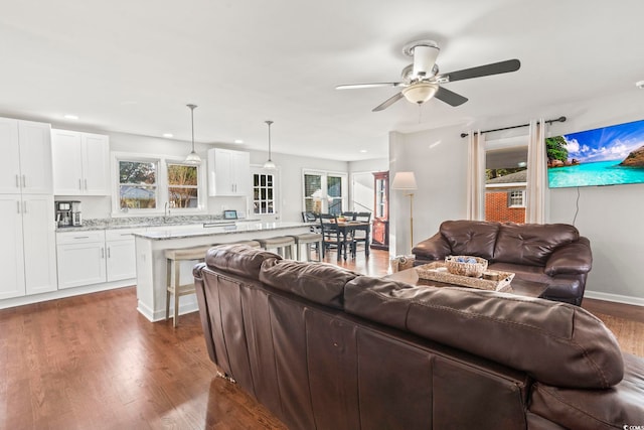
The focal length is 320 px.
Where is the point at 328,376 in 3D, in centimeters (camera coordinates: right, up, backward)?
(3, -62, -123)

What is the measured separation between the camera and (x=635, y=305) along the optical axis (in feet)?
11.9

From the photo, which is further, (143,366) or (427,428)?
(143,366)

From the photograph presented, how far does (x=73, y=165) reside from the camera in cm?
450

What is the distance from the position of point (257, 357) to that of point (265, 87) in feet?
8.59

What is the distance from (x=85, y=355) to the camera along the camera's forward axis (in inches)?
101

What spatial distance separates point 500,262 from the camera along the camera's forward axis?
379 centimetres

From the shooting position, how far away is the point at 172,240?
3.39 meters

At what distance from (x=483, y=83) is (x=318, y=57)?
1.79 m

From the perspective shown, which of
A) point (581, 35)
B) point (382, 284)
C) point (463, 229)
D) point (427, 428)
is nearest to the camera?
point (427, 428)

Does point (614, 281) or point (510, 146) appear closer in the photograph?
point (614, 281)

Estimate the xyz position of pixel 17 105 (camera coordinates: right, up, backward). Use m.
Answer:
(-3.54, 1.28, -3.72)

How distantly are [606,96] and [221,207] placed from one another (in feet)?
20.0

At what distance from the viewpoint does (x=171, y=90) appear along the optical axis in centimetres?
331

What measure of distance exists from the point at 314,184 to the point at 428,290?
24.3 feet

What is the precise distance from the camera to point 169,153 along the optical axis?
5699 mm

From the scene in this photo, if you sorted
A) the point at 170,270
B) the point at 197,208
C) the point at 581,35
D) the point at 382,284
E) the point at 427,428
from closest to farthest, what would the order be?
the point at 427,428
the point at 382,284
the point at 581,35
the point at 170,270
the point at 197,208

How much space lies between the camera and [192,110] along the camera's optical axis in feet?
13.2

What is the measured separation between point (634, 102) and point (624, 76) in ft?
2.29

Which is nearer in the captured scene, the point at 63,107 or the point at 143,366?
the point at 143,366

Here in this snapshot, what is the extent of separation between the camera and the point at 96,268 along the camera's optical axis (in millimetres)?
4441

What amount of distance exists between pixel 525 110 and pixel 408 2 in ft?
10.6

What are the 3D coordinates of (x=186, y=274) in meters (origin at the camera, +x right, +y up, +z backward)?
(-1.52, -0.67, -3.59)
